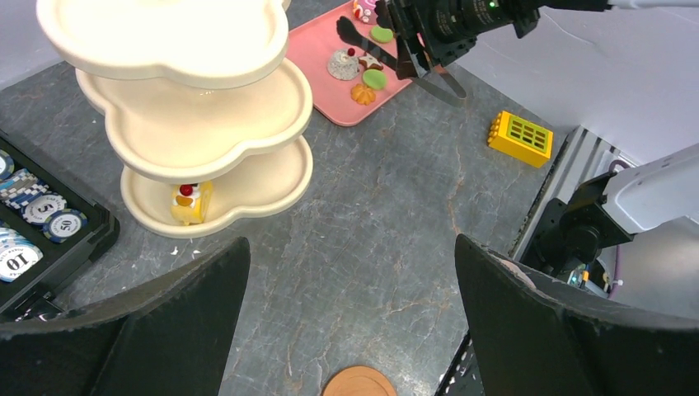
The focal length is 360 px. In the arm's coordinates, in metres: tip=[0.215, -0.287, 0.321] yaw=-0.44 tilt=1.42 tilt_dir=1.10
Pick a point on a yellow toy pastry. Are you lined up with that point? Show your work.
Yellow toy pastry: pixel (188, 208)
Where the gripper would land, going straight down: (306, 349)
Gap right in the image ~ -0.149 m
Gap up in the image ~ 0.143 m
Image right, in the arm's axes = (cos(yaw), sin(yaw)) = (cos(-0.44), sin(-0.44)) = (0.905, -0.426)
Image up, in the arm's axes = (-sin(yaw), cos(yaw)) = (0.426, 0.905)
Move = gap right * image right + gap up * image up = -0.149 * (0.905, -0.426) + 0.143 * (0.426, 0.905) = (-0.074, 0.193) m
Target = tip + move = (0.215, -0.287) + (-0.074, 0.193) = (0.141, -0.094) m
Distance to move = sqrt((-0.074)**2 + 0.193**2) = 0.207 m
Lined up (within 0.02 m)? 0.207 >= 0.02, so no
